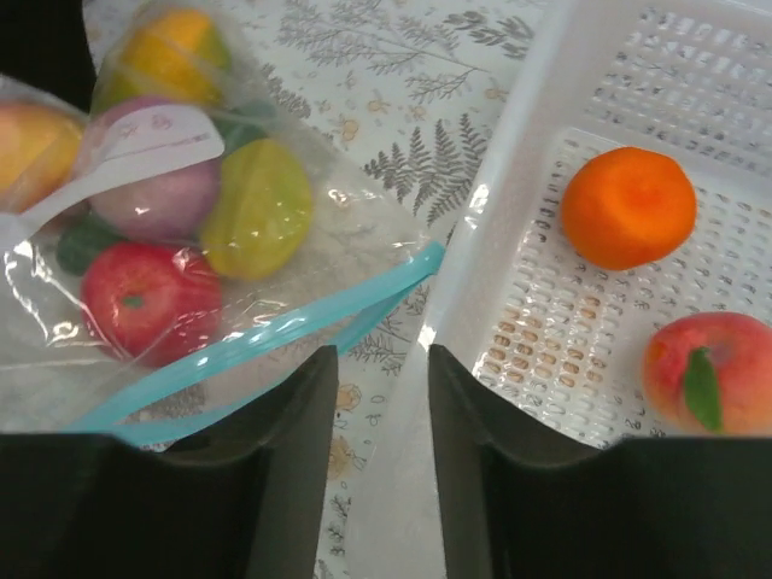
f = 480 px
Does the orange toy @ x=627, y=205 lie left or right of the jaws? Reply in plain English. Pretty sure it's right.
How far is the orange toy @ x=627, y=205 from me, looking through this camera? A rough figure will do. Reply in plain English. Maybe 27 cm.
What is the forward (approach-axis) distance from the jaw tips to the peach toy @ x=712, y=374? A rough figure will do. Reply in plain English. Close to 4 cm.
